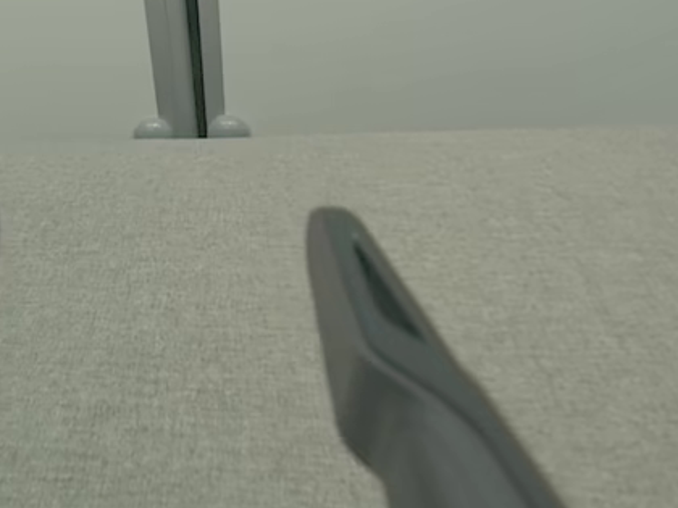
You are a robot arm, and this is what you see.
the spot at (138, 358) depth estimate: 27 cm
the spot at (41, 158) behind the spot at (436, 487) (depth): 33 cm
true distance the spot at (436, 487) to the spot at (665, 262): 28 cm
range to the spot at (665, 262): 33 cm
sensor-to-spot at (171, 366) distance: 26 cm
